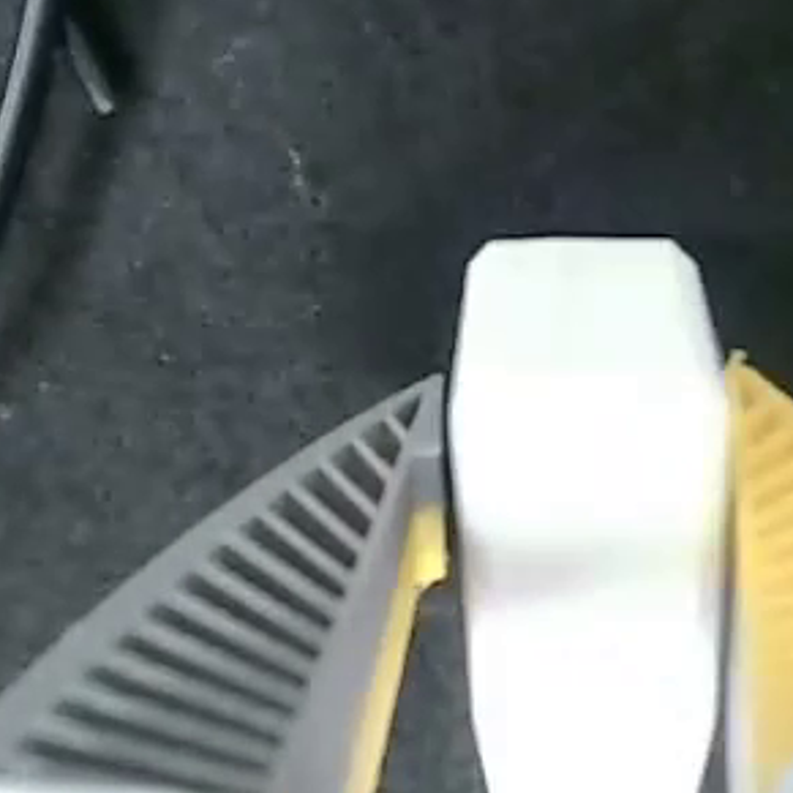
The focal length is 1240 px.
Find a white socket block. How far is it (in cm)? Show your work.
Pixel: (589, 388)
Opposite edges: (459, 535), (723, 535)
Size in pixels = 723 - 459 = 264 px
True size ≈ 2.2 cm
Depth = focal length × true size / size in pixels = 1240 × 2.2 / 264 = 10.3 cm
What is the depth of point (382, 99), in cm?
11.8
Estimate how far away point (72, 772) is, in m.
0.078
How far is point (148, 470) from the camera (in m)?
0.131
